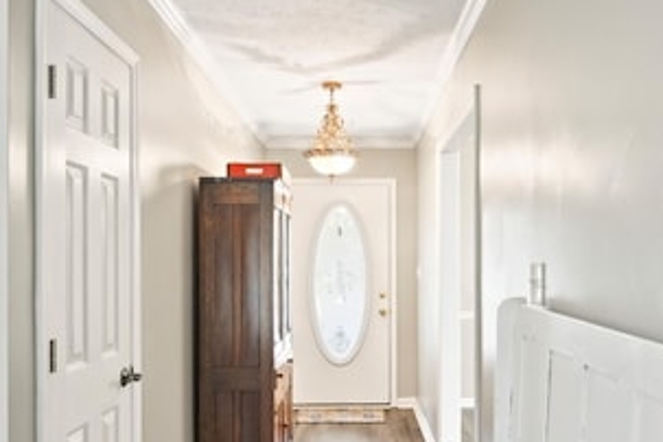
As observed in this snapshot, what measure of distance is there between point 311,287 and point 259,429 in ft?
9.31

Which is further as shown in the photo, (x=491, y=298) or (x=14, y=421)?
(x=491, y=298)

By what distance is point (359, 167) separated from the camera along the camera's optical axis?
6.36m

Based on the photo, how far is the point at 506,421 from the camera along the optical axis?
180cm

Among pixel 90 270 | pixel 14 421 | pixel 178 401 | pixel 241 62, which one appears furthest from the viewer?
pixel 241 62

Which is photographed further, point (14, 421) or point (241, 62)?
point (241, 62)

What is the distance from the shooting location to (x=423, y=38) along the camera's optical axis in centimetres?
360

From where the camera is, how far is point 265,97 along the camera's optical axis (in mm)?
4826

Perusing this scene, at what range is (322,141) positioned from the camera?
4.89 metres

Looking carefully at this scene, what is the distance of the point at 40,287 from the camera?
192 centimetres

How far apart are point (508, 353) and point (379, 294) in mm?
4440

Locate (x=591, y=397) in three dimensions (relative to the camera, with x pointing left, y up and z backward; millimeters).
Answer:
(-512, -346, -1248)

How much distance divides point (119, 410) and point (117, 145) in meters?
0.99

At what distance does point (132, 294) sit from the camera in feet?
8.71

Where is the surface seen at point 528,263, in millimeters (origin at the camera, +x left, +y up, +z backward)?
(-643, -142, -2114)

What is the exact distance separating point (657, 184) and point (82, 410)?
73.2 inches

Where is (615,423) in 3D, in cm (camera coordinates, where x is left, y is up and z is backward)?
(-51, -36, -113)

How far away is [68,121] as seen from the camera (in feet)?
7.16

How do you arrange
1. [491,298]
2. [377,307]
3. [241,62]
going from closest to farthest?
[491,298], [241,62], [377,307]

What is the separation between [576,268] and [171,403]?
2237 mm

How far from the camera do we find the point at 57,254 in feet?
6.84

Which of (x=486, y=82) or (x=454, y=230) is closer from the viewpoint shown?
(x=486, y=82)

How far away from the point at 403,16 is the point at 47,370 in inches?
90.0
